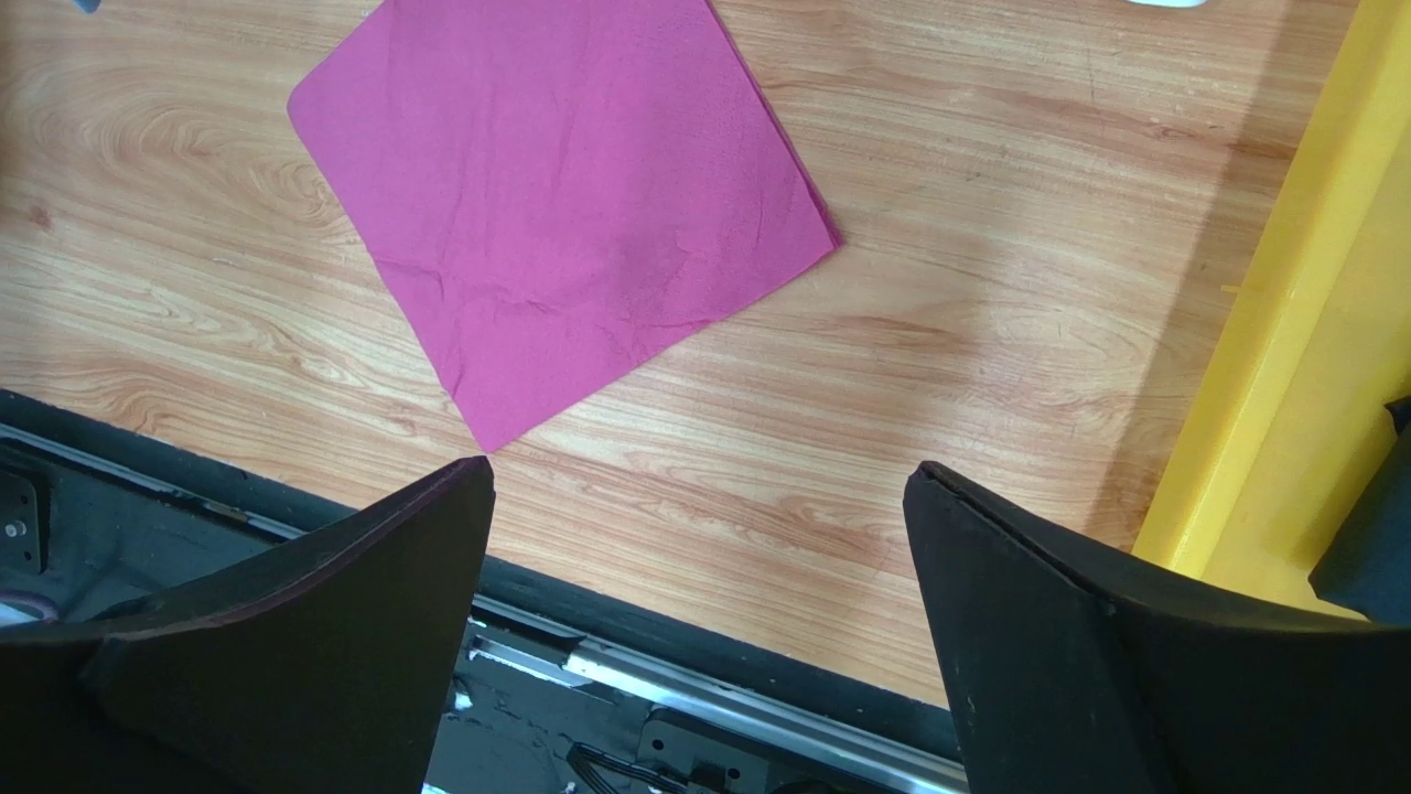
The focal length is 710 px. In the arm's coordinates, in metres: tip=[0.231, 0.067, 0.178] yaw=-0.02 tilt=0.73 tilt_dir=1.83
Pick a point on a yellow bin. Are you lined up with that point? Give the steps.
Yellow bin: at (1309, 298)
Going straight down, the gripper lands at: (792, 365)
Error right in the picture ≈ 0.153 m
Error up in the picture ≈ 0.033 m
Picture right, in the arm's axes = (cos(yaw), sin(yaw)) = (cos(-0.02), sin(-0.02)) = (1.000, -0.020)
Picture up, in the arm's axes = (-sin(yaw), cos(yaw)) = (0.020, 1.000)
Move = error right × picture right + error up × picture up = 0.153 × (1.000, -0.020) + 0.033 × (0.020, 1.000) = (0.154, 0.030) m
Goal = tip + move = (0.231, 0.067) + (0.154, 0.030) = (0.385, 0.097) m
Distance to move = √(0.154² + 0.030²) = 0.157 m
Lined up (within 0.02 m)? 0.157 ≥ 0.02, so no
